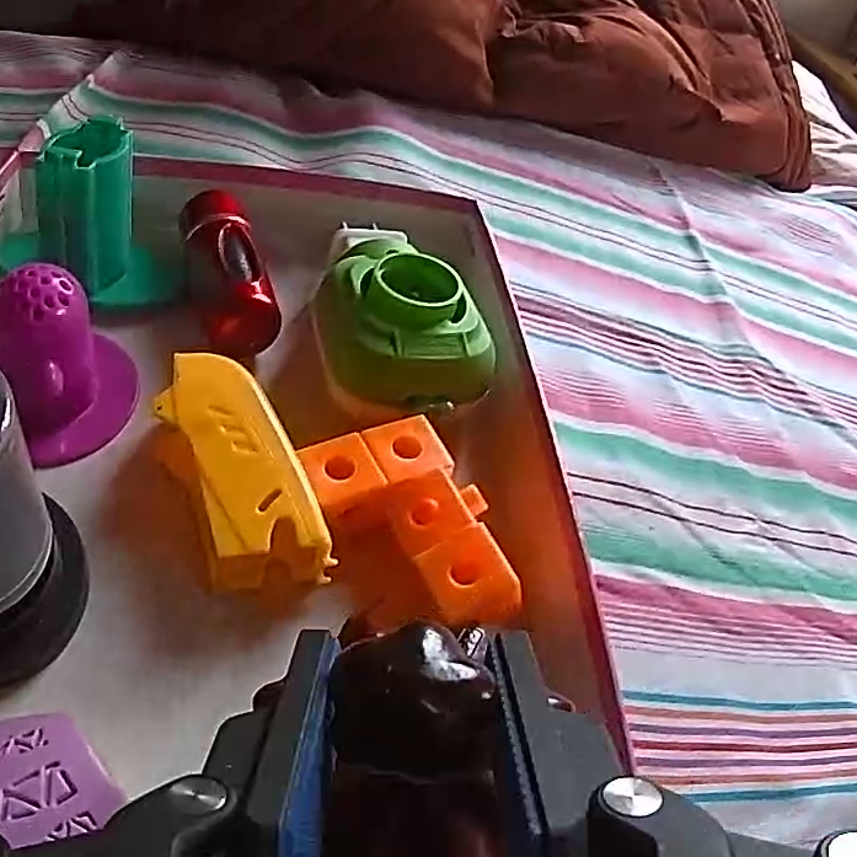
How wide is the red cylinder at pixel (233, 298), so I know how far to open the claw?
[a] 4.3 centimetres [b] 2.6 centimetres [c] 12.1 centimetres [d] 7.2 centimetres
[b] 2.6 centimetres
what's the real distance the red cylinder at pixel (233, 298) to the striped bedspread at pixel (841, 631)
[a] 17.1 centimetres [b] 24.0 centimetres
[b] 24.0 centimetres
